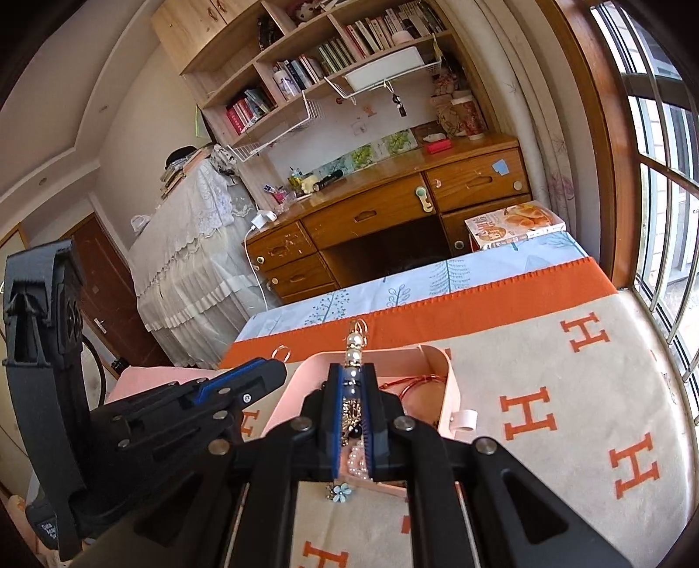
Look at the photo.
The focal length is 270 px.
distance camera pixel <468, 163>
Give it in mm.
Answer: About 693 mm.
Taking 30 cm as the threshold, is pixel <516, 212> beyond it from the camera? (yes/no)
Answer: Yes.
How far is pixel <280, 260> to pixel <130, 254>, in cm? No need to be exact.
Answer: About 176 cm.
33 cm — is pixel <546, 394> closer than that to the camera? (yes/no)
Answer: Yes.
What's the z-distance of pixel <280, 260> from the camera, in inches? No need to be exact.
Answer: About 45 in.
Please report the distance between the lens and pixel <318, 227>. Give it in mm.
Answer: About 1004 mm.
